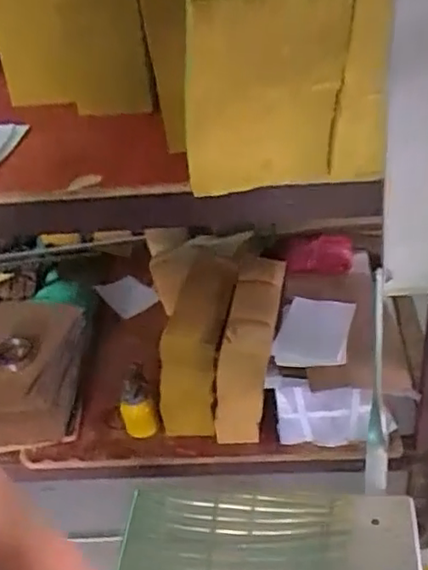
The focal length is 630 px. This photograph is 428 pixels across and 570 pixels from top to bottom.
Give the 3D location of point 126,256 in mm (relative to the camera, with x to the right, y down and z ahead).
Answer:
(-199, -63, 1485)

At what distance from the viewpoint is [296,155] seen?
0.769 metres

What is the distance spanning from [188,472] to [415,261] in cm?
63.5

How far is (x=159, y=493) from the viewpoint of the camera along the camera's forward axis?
43.85 inches

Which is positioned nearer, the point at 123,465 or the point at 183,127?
the point at 183,127

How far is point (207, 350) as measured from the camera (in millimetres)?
1019

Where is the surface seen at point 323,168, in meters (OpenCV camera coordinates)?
(0.131, -0.138, 0.764)

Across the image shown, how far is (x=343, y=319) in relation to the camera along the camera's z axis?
104.9 centimetres

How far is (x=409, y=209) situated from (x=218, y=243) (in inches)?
27.03

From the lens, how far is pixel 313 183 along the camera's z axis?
0.772 m

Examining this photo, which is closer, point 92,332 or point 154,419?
point 154,419

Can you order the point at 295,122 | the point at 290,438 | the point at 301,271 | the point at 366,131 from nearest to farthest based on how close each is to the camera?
the point at 366,131 < the point at 295,122 < the point at 290,438 < the point at 301,271

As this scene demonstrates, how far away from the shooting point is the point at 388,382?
3.307ft

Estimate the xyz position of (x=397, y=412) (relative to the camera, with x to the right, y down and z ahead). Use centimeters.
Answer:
(30.7, 21.4, 103.4)

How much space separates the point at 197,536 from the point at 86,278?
0.709 meters

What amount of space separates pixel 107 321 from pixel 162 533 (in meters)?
0.481

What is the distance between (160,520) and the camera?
3.656 feet

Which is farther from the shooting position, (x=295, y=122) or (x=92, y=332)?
(x=92, y=332)

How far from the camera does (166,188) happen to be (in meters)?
0.777

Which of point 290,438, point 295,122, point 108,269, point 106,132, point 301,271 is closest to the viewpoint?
point 295,122

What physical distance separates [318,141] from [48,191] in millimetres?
329

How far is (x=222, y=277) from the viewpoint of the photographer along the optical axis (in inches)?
43.80

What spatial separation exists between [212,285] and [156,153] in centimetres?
30.7
